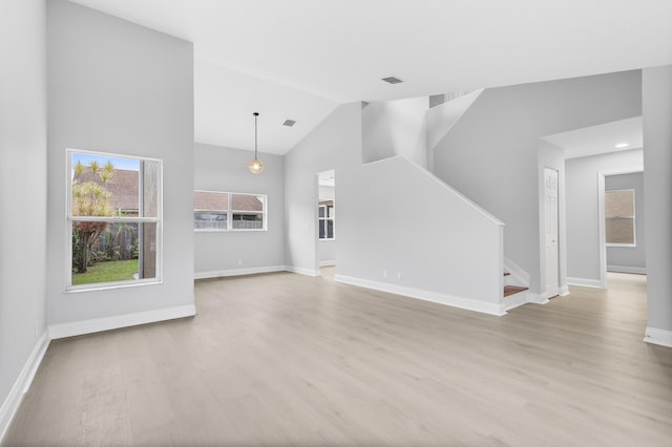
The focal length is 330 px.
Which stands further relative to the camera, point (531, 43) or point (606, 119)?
point (606, 119)

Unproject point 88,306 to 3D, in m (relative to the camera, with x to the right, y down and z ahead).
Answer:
(-2.70, 0.91, 3.56)

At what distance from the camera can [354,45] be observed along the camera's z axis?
3.69 m

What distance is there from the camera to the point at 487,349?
3.05 metres

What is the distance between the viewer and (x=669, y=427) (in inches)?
72.6

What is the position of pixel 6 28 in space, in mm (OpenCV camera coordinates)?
(-1989, -1177, 1971)

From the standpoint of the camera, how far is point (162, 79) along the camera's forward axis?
401 cm

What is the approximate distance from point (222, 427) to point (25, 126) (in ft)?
8.47

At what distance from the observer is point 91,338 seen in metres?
3.41

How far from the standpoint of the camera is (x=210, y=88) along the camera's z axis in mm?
5578

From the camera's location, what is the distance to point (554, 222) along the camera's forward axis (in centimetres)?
541

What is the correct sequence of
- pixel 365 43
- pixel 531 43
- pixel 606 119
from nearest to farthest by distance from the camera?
1. pixel 531 43
2. pixel 365 43
3. pixel 606 119

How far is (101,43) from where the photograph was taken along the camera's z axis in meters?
3.62

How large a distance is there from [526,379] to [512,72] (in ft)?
10.5

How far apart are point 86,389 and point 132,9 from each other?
371 centimetres

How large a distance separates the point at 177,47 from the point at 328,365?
4129 millimetres

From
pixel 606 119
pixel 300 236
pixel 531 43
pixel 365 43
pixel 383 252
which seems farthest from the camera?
pixel 300 236

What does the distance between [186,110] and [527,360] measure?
4634 millimetres

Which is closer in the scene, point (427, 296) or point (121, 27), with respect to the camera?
point (121, 27)

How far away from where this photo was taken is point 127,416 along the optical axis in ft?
6.57

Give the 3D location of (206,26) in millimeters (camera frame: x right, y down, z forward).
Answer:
(-1468, -2228, 3691)

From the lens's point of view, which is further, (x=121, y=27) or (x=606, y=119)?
(x=606, y=119)

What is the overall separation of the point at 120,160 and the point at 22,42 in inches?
61.1
